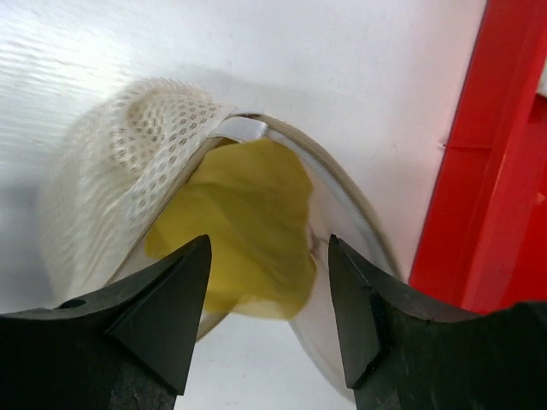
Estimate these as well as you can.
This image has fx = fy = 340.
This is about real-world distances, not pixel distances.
Judging from the image, how far is the spot at pixel <140, 84> from the spot at pixel <243, 81>? Round it. Answer in a sentence.
The actual distance between the spot at pixel <140, 84> and the spot at pixel <243, 81> is close to 7 centimetres.
Measure the straight-line distance from the spot at pixel <369, 185> to the spot at pixel <317, 125>. Round it. Answer in a sentence.
The spot at pixel <369, 185> and the spot at pixel <317, 125> sit about 8 centimetres from each other.
The spot at pixel <149, 305> is how far from the spot at pixel <104, 342>? Round it. Answer in a sentence.
Measured point to point, the spot at pixel <104, 342> and the spot at pixel <149, 305> are 2 centimetres apart.
Less than 60 centimetres between the lens and the spot at pixel <317, 125>?
yep
Along the viewing direction, how far away is the spot at pixel <369, 185>? Round it. Answer in a sentence.
From where the picture was taken, the spot at pixel <369, 185> is about 31 centimetres away.
camera to the spot at pixel <243, 81> longer than camera to the spot at pixel <214, 385>?
nope
How far does the camera sit from the spot at pixel <104, 342>? Round it. Answer in a sentence.
The estimated depth of the spot at pixel <104, 342> from the camera is 6 centimetres.
